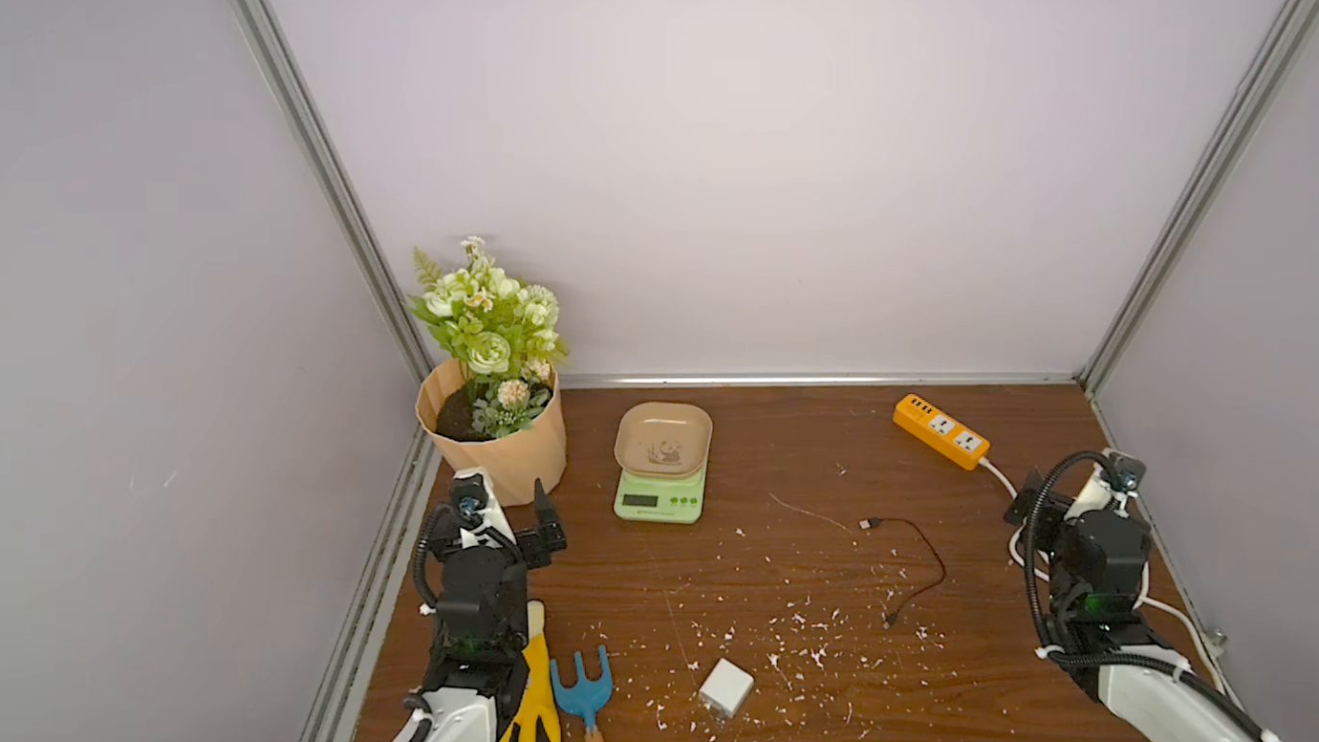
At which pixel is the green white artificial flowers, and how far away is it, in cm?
(505, 344), 91.4 cm
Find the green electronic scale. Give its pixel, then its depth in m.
(641, 498), 1.063 m
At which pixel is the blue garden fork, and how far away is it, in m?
(583, 693), 0.872 m
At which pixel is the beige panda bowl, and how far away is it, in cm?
(654, 440), 110.3 cm
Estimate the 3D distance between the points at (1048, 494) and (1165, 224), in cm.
53.6
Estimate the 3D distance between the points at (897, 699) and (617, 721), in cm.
35.3
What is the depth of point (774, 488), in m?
1.101
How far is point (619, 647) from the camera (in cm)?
92.1
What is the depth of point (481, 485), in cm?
69.9
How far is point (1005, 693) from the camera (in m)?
0.882
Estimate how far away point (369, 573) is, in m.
1.062
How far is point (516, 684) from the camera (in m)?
0.648
